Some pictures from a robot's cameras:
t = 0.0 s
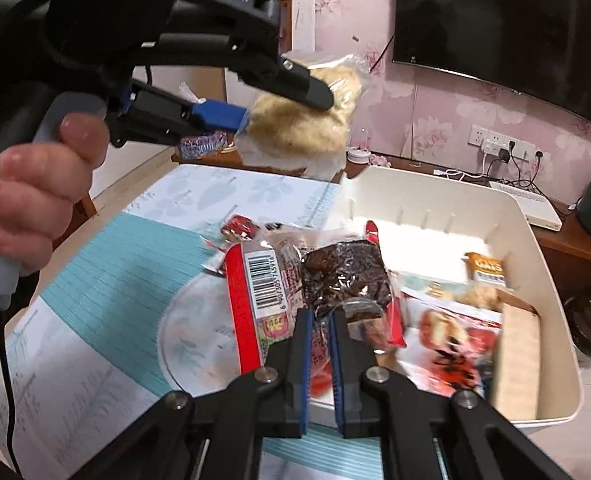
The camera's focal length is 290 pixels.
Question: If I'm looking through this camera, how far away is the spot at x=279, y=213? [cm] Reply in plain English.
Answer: I'd say 45.2 centimeters.

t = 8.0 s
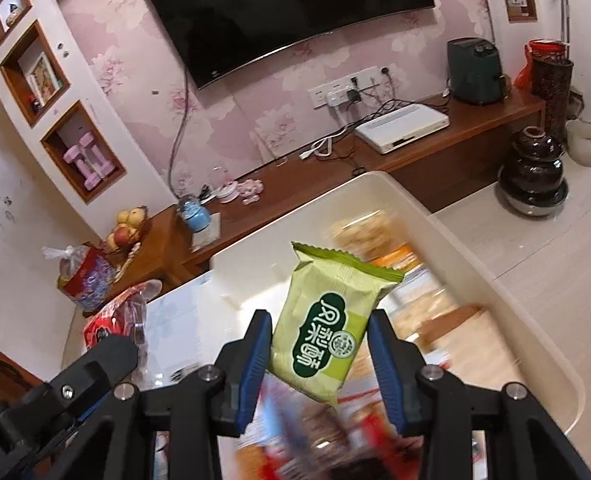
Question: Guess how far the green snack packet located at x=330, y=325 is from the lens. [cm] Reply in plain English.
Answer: It's roughly 11.1 centimeters from the lens.

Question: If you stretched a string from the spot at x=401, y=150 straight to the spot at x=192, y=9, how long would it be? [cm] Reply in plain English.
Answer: It comes to 95.3 centimeters.

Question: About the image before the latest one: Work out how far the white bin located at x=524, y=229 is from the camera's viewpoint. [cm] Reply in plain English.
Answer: 28.7 centimeters or so.

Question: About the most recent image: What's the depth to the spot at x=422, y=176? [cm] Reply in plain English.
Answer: It's about 102.9 centimeters away.

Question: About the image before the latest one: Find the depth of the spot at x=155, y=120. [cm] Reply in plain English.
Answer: The spot at x=155, y=120 sits about 12.7 centimeters away.

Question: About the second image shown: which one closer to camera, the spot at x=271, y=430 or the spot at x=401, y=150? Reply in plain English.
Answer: Should be the spot at x=271, y=430.

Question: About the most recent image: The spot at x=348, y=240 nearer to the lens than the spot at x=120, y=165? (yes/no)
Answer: Yes

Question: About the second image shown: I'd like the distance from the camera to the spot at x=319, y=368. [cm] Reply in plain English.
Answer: Looks like 10.7 centimeters.

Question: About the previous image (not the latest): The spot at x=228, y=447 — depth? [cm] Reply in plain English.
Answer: Estimated at 4.8 centimeters.

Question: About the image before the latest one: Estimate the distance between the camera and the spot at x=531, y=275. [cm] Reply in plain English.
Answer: I'd estimate 24.9 centimeters.

